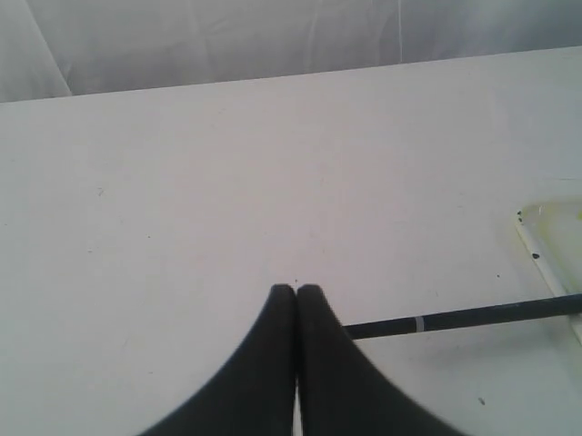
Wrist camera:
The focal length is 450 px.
Input: checking depth order, the spot at pixel <203, 133> or the brush handle seen at <473, 314> nearer the camera?
Output: the brush handle seen at <473, 314>
Input: What's the as-the-crow-flies distance from the brush handle seen at <473, 314> to the spot at pixel <203, 133>, in cm?
Output: 39.8 cm
Input: Is the spot at pixel <457, 174> in front of the spot at pixel <135, 420>, as seen from the camera? True or false?
Output: false
Input: Estimate the distance that separates the spot at pixel <457, 174> and the spot at pixel <183, 381>. Report lengths in cm.
Output: 30.7 cm
